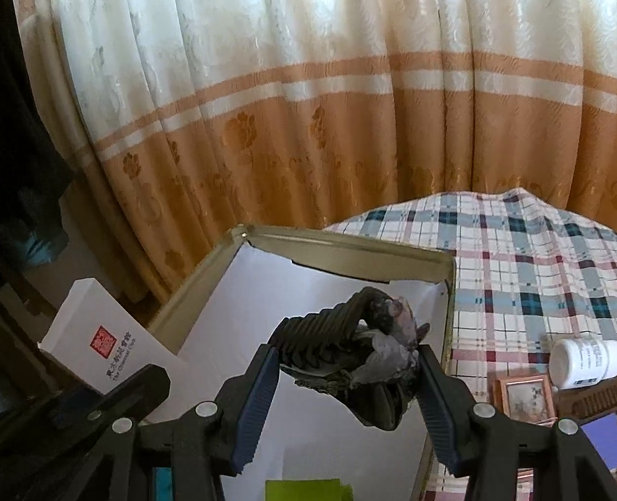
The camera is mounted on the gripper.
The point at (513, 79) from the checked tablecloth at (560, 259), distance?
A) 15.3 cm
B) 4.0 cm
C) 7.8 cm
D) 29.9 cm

D) 29.9 cm

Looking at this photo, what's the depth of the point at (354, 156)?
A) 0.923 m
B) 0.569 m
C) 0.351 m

B) 0.569 m

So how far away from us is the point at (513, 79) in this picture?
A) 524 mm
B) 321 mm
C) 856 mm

B) 321 mm

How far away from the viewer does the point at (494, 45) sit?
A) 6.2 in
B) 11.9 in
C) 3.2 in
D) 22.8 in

B) 11.9 in

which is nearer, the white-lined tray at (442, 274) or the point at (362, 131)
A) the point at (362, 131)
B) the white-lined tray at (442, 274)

B) the white-lined tray at (442, 274)

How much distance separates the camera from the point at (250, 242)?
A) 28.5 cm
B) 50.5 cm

A) 28.5 cm

